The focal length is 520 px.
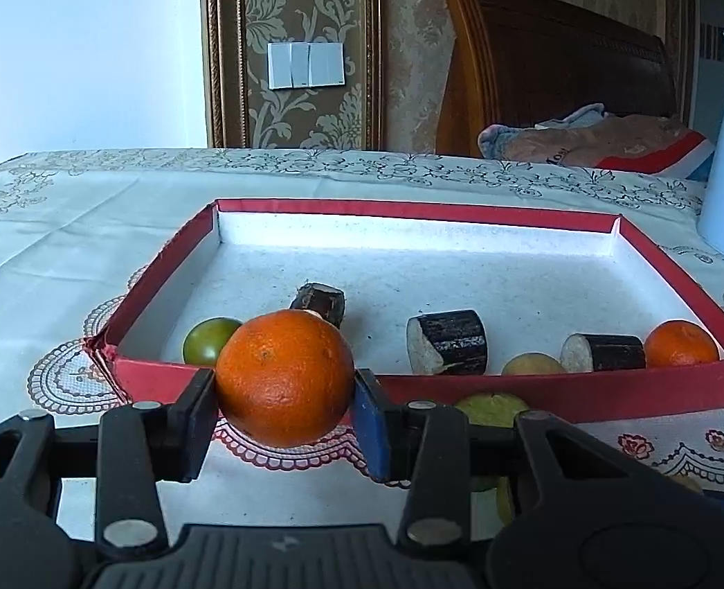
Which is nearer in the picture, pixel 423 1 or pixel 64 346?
pixel 64 346

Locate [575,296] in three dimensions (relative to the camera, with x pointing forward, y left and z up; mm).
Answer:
(326, -143, -3)

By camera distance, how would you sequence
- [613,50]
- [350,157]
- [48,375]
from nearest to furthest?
[48,375] < [350,157] < [613,50]

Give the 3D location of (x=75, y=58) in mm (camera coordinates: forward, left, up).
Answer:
(724, 482, 405)

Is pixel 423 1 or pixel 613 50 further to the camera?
pixel 613 50

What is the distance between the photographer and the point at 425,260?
1.193ft

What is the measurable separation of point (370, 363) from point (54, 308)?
19.9 centimetres

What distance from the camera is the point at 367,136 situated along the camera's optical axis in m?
1.115

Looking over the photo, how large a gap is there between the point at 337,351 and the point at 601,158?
1153 millimetres

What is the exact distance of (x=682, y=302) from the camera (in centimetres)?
28.8

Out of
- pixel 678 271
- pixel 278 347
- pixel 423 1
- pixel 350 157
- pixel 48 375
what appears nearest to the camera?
pixel 278 347

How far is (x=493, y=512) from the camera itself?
177 millimetres

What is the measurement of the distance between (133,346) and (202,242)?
0.125 m

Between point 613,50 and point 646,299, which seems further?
point 613,50

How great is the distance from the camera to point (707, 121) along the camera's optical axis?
279.0 centimetres

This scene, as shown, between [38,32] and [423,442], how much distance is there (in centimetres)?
91.6

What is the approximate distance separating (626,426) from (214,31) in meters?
0.863

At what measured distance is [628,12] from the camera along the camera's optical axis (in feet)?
6.149

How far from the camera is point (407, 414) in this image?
113 millimetres

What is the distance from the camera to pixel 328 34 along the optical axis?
951 mm

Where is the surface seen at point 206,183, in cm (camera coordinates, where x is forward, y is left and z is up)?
(51.7, 16.1, 11.6)

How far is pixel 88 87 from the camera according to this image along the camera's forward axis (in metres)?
0.760

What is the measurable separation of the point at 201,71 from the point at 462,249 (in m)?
0.676
